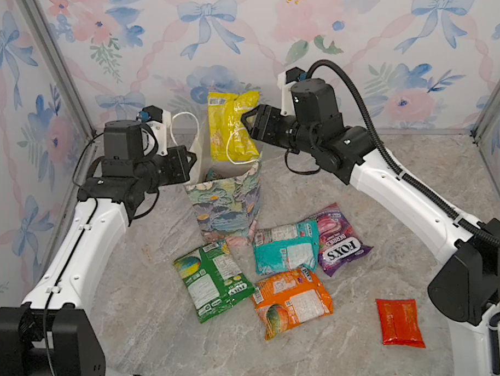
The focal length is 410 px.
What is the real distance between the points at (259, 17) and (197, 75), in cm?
23.7
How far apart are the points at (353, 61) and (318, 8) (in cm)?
18.6
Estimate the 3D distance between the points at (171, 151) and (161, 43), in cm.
43.7
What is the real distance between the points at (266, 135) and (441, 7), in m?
0.586
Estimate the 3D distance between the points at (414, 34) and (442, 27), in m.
0.068
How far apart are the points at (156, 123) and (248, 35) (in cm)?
42.0
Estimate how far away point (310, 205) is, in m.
1.069
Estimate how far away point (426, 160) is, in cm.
116.9
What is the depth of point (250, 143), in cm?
82.2
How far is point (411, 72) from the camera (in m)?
1.118
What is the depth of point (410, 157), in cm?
117.6
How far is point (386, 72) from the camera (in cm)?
112.0
